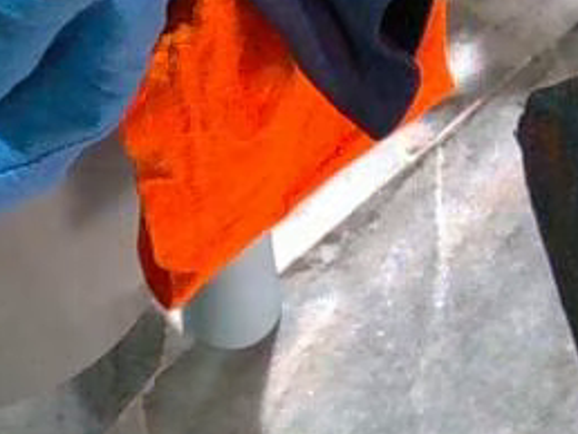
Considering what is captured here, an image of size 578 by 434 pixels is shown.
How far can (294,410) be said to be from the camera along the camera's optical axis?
762 millimetres

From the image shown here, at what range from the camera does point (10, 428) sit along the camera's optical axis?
2.381 feet

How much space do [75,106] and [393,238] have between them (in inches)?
26.37

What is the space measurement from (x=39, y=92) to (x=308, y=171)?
0.346 ft

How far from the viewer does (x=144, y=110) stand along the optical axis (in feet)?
0.67

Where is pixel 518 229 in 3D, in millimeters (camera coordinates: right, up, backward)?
(207, -9, -862)

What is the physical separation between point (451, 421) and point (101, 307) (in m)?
0.45

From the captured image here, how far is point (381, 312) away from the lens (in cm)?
80.8

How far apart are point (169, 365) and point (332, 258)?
0.570 feet

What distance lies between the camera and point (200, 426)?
74.6 centimetres

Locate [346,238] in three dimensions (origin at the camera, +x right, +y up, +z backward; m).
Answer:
(0.050, -0.017, -0.837)

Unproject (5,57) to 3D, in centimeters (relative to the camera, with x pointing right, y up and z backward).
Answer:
(-5.9, 3.3, -18.1)

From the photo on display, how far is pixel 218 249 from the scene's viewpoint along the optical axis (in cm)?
26.2

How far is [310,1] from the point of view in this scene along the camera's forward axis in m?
0.20

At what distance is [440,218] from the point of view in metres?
0.86

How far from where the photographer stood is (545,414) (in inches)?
30.75
